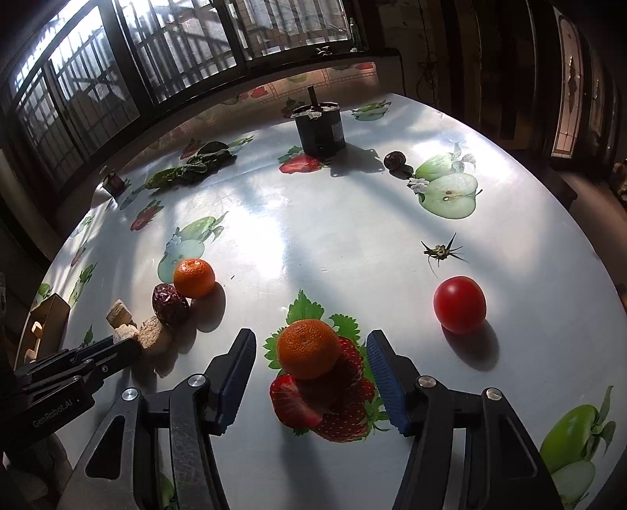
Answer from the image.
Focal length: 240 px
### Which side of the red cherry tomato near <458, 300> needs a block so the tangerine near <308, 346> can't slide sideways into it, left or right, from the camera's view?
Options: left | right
left

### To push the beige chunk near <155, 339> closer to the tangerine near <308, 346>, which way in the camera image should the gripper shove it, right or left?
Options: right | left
right

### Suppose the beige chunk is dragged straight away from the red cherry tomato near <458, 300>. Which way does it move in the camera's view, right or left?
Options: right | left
left

